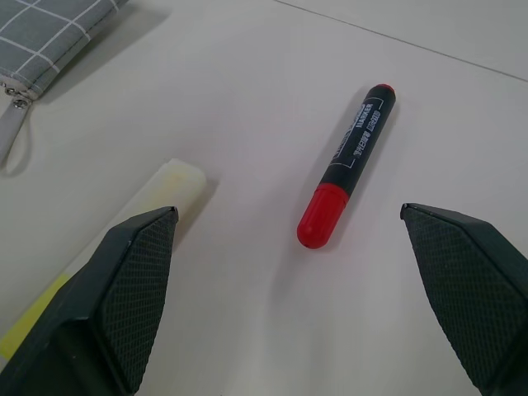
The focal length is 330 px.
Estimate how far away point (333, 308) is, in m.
0.148
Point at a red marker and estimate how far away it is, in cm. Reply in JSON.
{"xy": [334, 190], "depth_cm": 17.6}
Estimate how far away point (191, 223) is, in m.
0.173
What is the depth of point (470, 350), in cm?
7.0
